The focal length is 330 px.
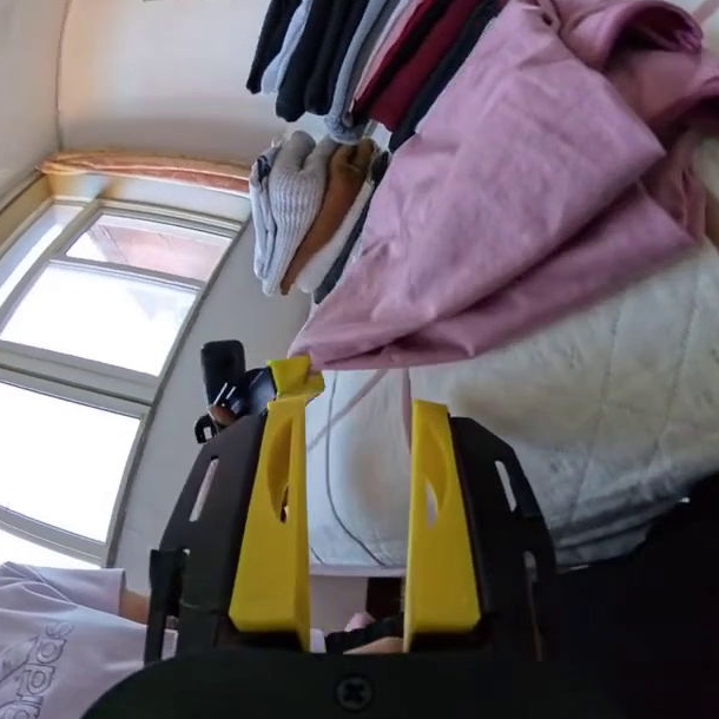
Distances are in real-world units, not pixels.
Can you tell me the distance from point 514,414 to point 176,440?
50.45 inches

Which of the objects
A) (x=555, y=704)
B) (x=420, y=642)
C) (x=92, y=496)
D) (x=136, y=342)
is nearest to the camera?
(x=555, y=704)

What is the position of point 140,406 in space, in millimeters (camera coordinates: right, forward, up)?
(-990, 1309, -156)

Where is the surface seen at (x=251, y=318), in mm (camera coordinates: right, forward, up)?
(-499, 1525, 205)

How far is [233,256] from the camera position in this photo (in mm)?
1737

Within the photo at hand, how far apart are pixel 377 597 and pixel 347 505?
112.8 centimetres

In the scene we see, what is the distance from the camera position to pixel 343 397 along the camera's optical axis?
0.37 metres

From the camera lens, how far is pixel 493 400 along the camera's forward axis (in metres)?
0.15

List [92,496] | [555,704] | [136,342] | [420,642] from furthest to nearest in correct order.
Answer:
1. [136,342]
2. [92,496]
3. [420,642]
4. [555,704]

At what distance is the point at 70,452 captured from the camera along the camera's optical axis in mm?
1139

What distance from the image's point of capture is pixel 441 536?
0.07 m

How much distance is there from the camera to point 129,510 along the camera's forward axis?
36.92 inches

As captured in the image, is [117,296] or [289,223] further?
[117,296]

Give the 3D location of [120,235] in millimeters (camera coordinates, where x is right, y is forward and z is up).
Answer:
(-1689, 2025, 1010)

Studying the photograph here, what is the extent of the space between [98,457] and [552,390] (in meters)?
1.68

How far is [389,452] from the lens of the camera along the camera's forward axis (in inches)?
9.39

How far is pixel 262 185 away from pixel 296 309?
979 mm

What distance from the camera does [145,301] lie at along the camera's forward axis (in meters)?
1.69

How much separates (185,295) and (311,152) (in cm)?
140.5

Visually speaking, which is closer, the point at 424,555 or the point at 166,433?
the point at 424,555

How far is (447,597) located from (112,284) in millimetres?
2247

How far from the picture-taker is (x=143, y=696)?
28mm

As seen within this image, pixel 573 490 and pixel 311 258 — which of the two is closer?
pixel 573 490
